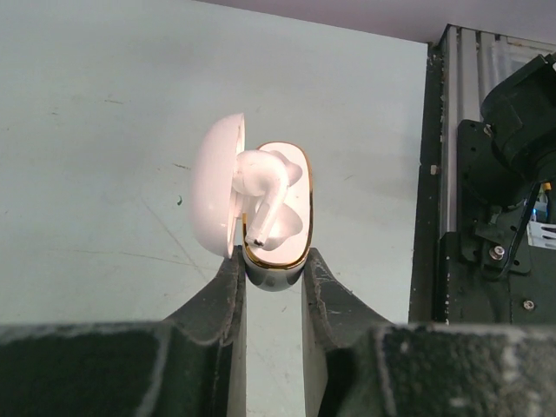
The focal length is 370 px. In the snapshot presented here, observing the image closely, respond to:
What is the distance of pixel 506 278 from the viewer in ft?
1.18

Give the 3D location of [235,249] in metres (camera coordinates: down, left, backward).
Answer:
(0.014, 0.014, -0.124)

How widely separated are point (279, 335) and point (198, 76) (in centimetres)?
35.7

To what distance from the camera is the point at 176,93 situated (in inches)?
19.29

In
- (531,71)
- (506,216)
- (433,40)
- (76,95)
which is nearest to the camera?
(531,71)

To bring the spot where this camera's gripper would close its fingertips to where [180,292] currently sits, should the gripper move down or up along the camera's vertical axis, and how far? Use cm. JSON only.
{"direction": "down", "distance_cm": 6.1}

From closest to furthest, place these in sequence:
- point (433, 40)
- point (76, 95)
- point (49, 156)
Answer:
point (49, 156), point (76, 95), point (433, 40)

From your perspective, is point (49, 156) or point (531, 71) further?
point (49, 156)

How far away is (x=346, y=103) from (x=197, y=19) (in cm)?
27.7

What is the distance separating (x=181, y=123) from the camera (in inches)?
18.19

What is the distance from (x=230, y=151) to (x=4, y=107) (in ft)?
1.62

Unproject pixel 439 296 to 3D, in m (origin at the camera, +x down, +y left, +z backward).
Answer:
(0.087, -0.158, -0.361)

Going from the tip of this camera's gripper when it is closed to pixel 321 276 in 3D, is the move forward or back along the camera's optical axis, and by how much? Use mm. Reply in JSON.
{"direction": "back", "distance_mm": 42}

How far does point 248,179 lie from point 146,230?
0.29 m

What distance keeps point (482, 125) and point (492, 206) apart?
126 millimetres

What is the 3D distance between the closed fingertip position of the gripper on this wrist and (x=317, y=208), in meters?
0.26

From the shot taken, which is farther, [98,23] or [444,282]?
[98,23]

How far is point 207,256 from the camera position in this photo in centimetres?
37.1

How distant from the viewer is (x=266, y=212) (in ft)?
0.39

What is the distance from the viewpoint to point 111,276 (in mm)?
358

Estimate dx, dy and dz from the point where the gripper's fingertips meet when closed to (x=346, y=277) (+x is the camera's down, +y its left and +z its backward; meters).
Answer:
(0.049, -0.066, -0.214)

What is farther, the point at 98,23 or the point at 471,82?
the point at 98,23

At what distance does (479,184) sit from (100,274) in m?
0.39

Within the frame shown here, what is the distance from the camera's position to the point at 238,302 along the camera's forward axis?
91 mm

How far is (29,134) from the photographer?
1.466 feet

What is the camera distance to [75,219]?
0.39 meters

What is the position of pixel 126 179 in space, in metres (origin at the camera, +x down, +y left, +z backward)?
(-0.032, 0.168, -0.417)
